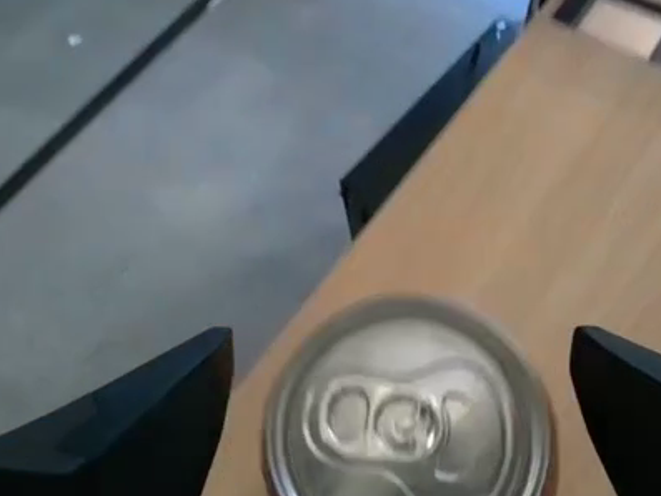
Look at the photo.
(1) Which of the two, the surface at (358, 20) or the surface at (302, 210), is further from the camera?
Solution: the surface at (358, 20)
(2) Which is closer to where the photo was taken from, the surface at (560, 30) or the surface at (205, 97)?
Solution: the surface at (560, 30)
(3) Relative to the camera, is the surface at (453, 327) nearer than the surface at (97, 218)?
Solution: yes
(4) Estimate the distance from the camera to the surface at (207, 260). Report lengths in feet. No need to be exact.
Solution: 4 feet
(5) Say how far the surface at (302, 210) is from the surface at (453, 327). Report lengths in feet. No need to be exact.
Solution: 4 feet
